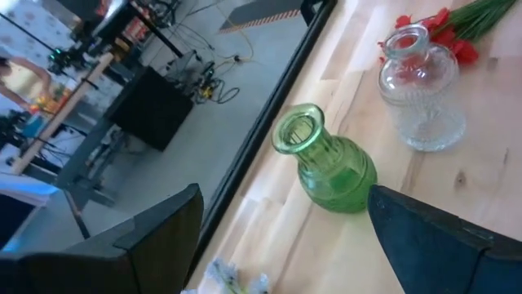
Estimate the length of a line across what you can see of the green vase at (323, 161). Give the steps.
Physical size ≈ 6.4 cm
Opposite edges: (301, 185), (347, 138)
Size in pixels = √((347 − 301)² + (185 − 138)²) = 66 px
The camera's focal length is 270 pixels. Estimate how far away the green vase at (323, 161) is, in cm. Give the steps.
Distance = focal length × physical size ÷ size in pixels = 270 × 6.4 ÷ 66 = 26.2 cm
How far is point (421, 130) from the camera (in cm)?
25.6
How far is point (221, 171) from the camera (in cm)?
192.8
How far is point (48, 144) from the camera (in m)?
2.473
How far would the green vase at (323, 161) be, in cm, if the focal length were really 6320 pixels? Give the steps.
Distance = focal length × physical size ÷ size in pixels = 6320 × 6.4 ÷ 66 = 612.8 cm
